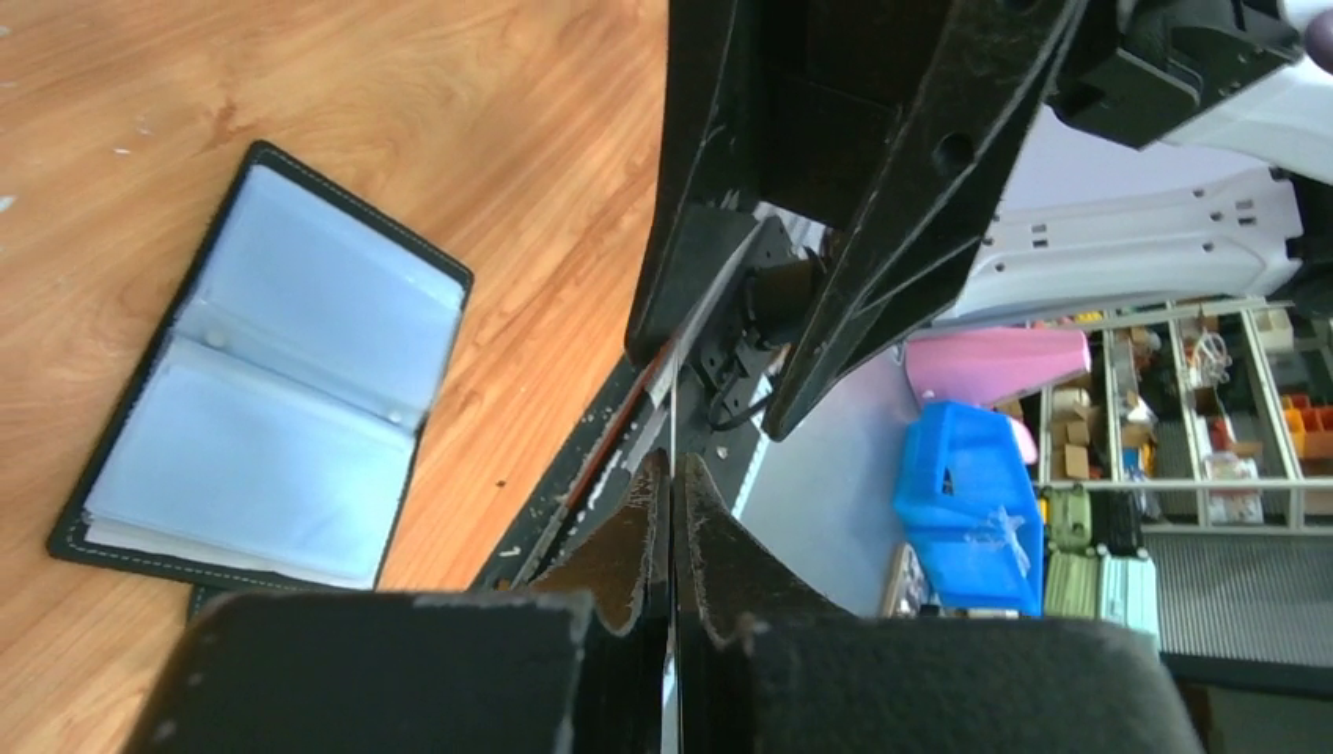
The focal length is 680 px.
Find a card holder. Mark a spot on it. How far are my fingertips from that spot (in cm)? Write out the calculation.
Where the fingertips would meet: at (672, 463), depth ≈ 14.9 cm
Card holder: at (238, 494), depth ≈ 23.2 cm
Forward = object depth − fingertip depth = 23.2 − 14.9 = 8.3 cm
Right of the fingertips ≈ -15.0 cm
Down from the fingertips ≈ 2.1 cm
Distance = √(forward² + right² + down²) = √(8.3² + (-15.0)² + 2.1²) = 17.3 cm
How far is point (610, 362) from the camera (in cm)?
40.9
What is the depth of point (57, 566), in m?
0.198
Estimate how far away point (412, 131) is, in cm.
31.4
